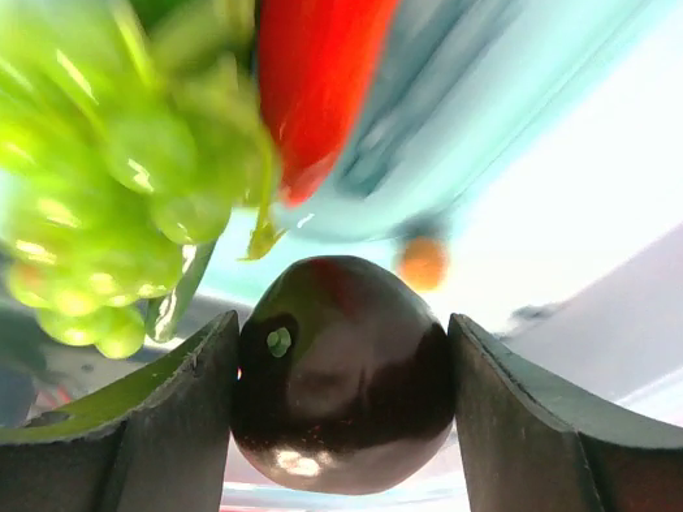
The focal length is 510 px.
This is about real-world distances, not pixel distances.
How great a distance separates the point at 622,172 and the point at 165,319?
18.1cm

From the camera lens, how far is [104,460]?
67 millimetres

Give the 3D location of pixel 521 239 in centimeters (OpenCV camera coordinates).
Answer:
(7.8, -0.7, 22.1)

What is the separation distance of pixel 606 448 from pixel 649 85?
0.15 m

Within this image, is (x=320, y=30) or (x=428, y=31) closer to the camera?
(x=320, y=30)

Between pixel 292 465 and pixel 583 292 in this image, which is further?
pixel 583 292

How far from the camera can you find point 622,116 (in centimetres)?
17.5

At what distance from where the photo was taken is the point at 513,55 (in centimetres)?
15.4

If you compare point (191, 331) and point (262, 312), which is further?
point (191, 331)

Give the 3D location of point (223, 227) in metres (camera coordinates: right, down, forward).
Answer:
(-0.029, -0.007, 0.127)

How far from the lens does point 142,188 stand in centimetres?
11.1

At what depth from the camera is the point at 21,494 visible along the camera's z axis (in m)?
0.05

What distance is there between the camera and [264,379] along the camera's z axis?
0.428ft

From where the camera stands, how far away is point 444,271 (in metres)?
0.22

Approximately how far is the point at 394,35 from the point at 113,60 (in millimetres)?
78

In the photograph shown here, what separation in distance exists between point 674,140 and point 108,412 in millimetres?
202

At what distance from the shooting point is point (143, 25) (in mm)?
106

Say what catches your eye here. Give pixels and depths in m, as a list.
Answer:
- dark ball [344,396]: 0.124 m
